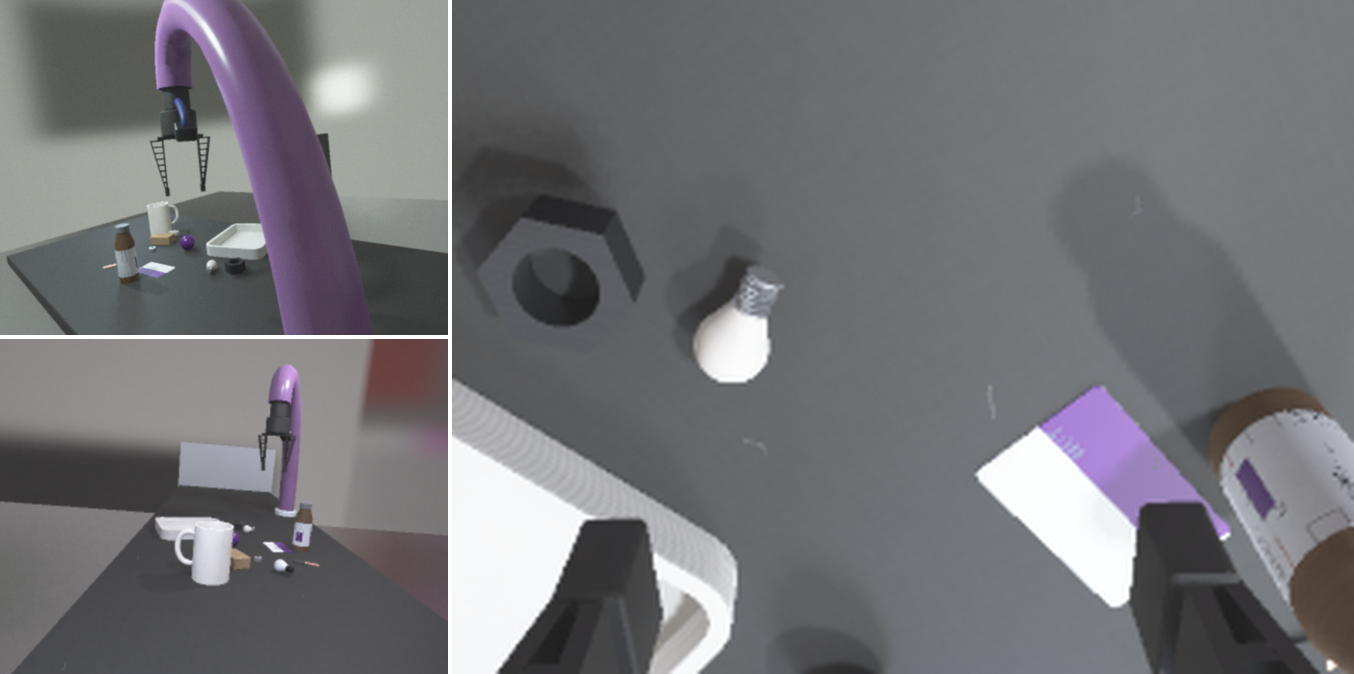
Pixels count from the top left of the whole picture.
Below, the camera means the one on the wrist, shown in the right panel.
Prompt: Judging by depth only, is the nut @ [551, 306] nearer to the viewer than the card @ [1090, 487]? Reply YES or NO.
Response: YES

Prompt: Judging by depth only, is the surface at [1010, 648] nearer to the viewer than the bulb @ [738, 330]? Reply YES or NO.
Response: NO

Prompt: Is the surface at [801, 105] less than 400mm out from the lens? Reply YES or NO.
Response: YES

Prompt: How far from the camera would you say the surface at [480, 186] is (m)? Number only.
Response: 0.295

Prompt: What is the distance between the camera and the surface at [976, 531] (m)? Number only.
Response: 0.362

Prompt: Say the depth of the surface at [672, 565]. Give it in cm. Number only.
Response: 32.9

